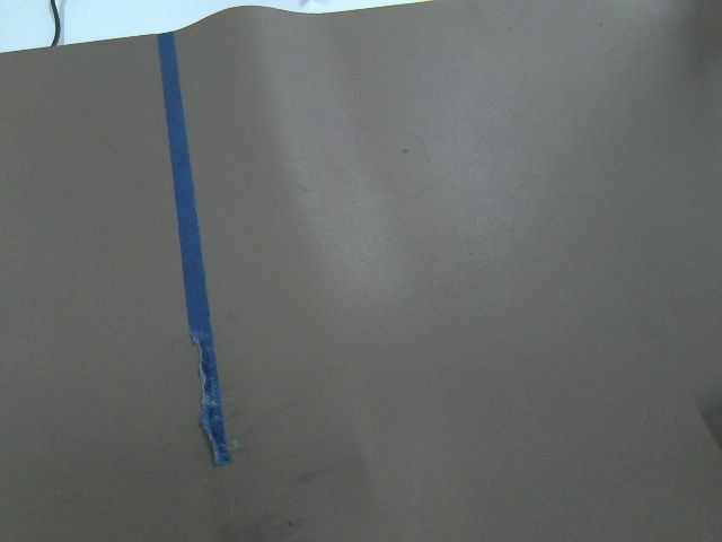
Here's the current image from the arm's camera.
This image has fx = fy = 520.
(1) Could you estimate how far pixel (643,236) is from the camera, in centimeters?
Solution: 27.9 cm
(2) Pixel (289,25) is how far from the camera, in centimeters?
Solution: 33.2 cm
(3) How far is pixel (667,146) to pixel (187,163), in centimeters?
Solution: 27.4 cm
